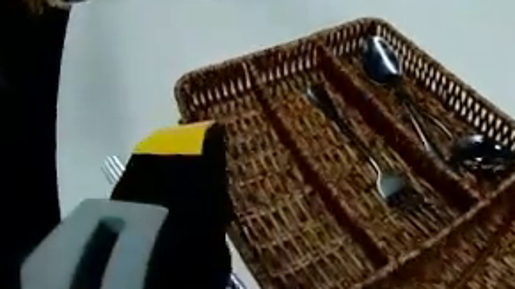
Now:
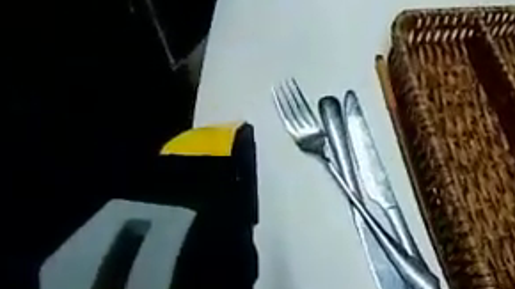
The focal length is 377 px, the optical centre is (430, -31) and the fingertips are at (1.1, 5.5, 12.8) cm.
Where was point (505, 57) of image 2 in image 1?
[287, 94]
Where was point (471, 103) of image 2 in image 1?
[263, 144]
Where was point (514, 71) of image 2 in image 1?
[298, 106]
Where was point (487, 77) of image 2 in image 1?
[272, 117]
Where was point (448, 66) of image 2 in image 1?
[240, 114]
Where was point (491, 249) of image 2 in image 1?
[305, 275]
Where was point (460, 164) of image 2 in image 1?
[260, 202]
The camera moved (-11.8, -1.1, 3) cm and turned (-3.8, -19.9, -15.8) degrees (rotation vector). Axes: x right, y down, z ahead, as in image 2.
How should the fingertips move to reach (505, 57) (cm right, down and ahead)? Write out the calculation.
Same point in image 1: (287, 94)
Lens distortion: too large to triangulate
Depth ~ 38.0 cm
Right of the camera ~ 7.8 cm
Down from the camera ~ 9.3 cm
Offset = (right, down, depth) - fingertips = (7.8, 9.3, 38.0) - (1.1, 5.5, 12.8) = (6.7, 3.8, 25.2) cm
Between the fingers? no
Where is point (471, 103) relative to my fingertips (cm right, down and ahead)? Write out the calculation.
Same point in image 1: (263, 144)
Lens distortion: too large to triangulate
Depth ~ 32.3 cm
Right of the camera ~ 3.7 cm
Down from the camera ~ 12.2 cm
Offset = (right, down, depth) - fingertips = (3.7, 12.2, 32.3) - (1.1, 5.5, 12.8) = (2.6, 6.7, 19.5) cm
Between the fingers? no
